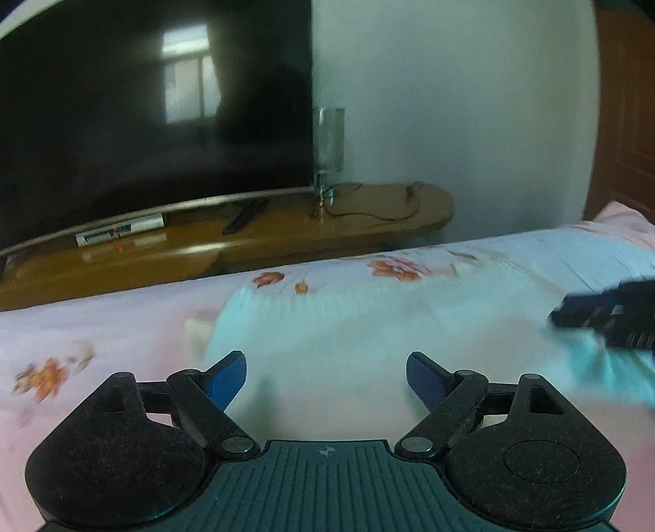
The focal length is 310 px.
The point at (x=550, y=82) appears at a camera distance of 94.8 centimetres.
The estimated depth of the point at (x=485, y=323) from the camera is 26.2 centimetres.
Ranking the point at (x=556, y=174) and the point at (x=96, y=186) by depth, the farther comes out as the point at (x=556, y=174).
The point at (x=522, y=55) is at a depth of 86.6 centimetres.
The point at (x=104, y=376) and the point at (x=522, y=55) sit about 164.9 centimetres from each other.
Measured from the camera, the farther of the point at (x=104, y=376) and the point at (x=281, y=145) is the point at (x=281, y=145).
